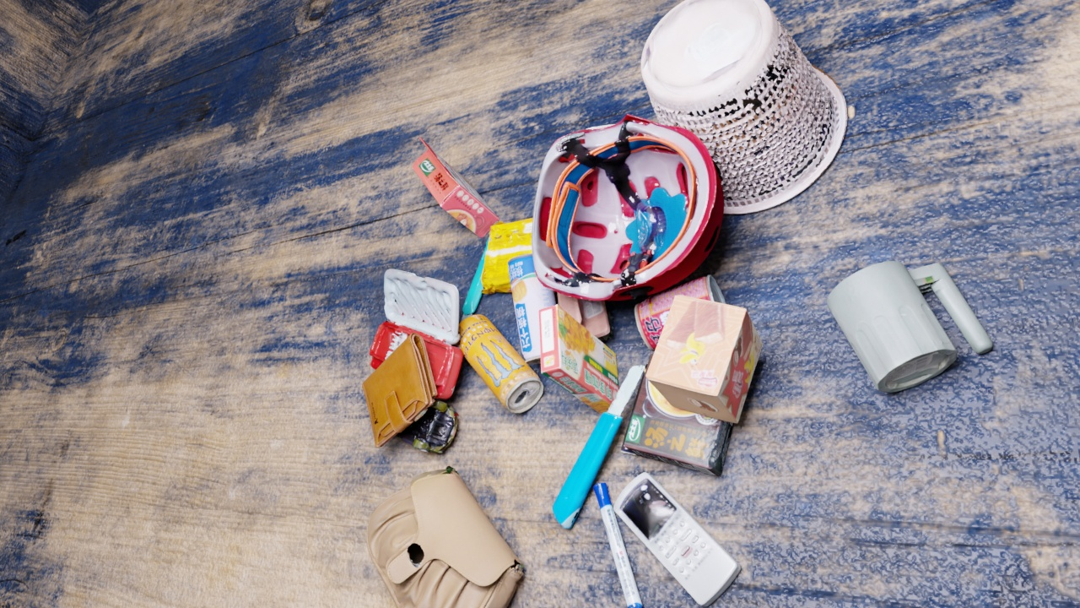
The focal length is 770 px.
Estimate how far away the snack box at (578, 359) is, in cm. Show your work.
Opposite edges: (539, 326), (619, 384)
Real size across the line of sight ≈ 11.3 cm
Size in pixels = √((619 − 539)² + (384 − 326)²) = 99 px
Depth = focal length × real size ÷ size in pixels = 770 × 11.3 ÷ 99 = 87.9 cm
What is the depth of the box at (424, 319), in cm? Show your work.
Opposite edges: (438, 279), (438, 399)
Real size across the line of sight ≈ 16.6 cm
Size in pixels = 399 − 279 = 120 px
Depth = focal length × real size ÷ size in pixels = 770 × 16.6 ÷ 120 = 106.5 cm
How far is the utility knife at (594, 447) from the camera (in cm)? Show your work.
Opposite edges: (638, 365), (559, 523)
Real size across the line of sight ≈ 20.3 cm
Size in pixels = √((638 − 559)² + (523 − 365)²) = 177 px
Depth = focal length × real size ÷ size in pixels = 770 × 20.3 ÷ 177 = 88.3 cm
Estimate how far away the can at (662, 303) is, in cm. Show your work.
Opposite edges: (638, 331), (715, 280)
Real size across the line of sight ≈ 10.7 cm
Size in pixels = √((715 − 638)² + (331 − 280)²) = 92 px
Depth = focal length × real size ÷ size in pixels = 770 × 10.7 ÷ 92 = 89.6 cm
